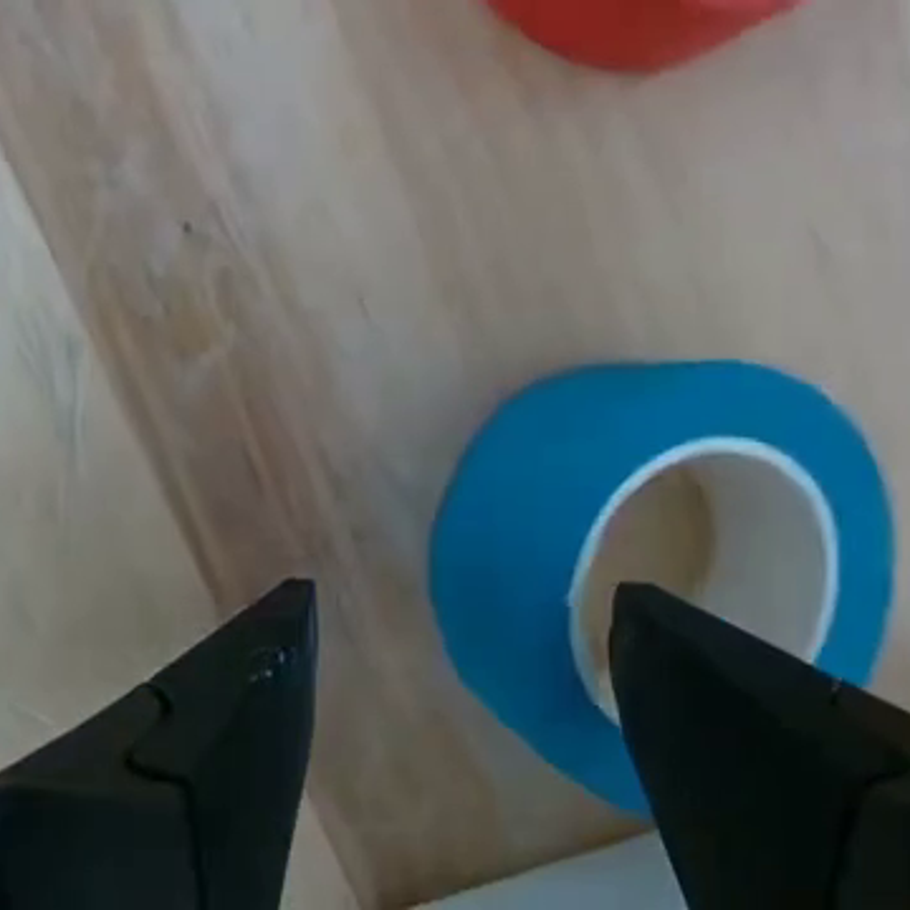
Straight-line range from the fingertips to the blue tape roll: 3 centimetres.
